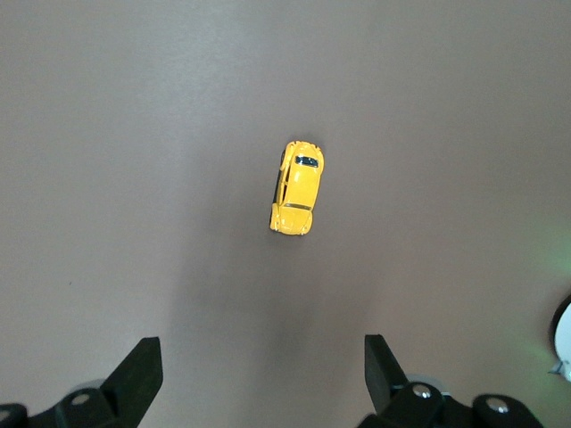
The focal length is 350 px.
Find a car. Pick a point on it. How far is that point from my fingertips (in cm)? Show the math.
Where the fingertips would meet: at (264, 341), depth: about 16.4 cm
Car: at (296, 187), depth: about 37.6 cm
Ahead = object depth - fingertip depth = 37.6 - 16.4 = 21.2 cm
Right of the fingertips: about 2.1 cm
Down from the fingertips: about -9.0 cm
Distance = sqrt(ahead^2 + right^2 + down^2) = sqrt(21.2^2 + 2.1^2 + (-9.0)^2) = 23.1 cm
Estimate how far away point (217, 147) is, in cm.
38.1
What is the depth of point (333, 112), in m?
0.396
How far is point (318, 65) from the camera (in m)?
0.382
